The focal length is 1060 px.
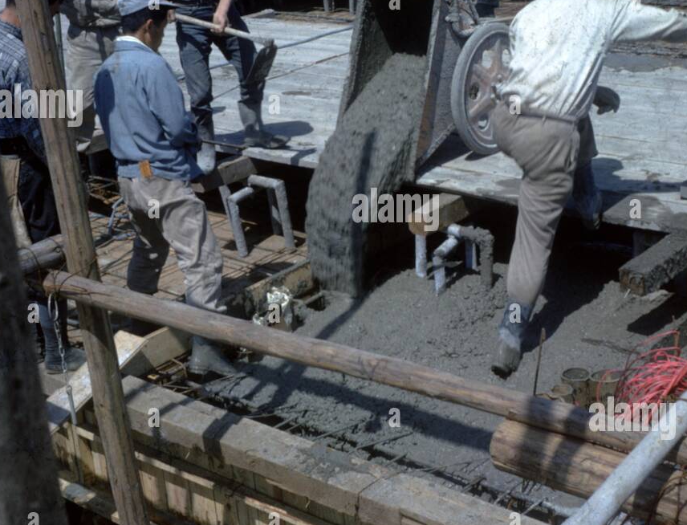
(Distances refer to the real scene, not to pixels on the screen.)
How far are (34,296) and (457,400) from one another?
9.50ft

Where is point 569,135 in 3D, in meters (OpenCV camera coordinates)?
(1.21, -0.68, 5.65)

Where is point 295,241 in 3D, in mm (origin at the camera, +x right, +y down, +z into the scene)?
(-353, -158, 7932)

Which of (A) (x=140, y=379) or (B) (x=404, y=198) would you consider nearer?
(A) (x=140, y=379)

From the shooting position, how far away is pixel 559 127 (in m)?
5.64

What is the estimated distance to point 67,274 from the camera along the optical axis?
467 centimetres

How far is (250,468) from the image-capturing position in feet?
16.6

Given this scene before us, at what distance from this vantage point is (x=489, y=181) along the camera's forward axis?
6.81 metres

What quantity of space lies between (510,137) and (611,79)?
3.17 meters

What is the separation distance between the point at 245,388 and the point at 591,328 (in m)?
2.04

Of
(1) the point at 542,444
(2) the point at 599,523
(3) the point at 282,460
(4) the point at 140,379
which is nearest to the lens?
(2) the point at 599,523

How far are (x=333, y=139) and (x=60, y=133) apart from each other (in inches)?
121

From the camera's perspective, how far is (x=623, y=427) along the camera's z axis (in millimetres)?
3661

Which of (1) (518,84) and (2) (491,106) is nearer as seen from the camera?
(1) (518,84)

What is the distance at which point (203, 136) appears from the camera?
7691mm

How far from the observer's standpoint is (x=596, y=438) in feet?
11.5

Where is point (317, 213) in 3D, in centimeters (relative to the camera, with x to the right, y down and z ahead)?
(-17, -32, 699)

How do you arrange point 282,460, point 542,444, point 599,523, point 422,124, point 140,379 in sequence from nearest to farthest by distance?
point 599,523 → point 542,444 → point 282,460 → point 140,379 → point 422,124

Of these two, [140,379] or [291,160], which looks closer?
[140,379]

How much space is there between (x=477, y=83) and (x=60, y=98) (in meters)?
3.29

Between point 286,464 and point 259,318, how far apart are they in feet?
5.97

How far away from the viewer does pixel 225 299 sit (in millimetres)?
6559

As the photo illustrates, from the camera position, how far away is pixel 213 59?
10.6 meters
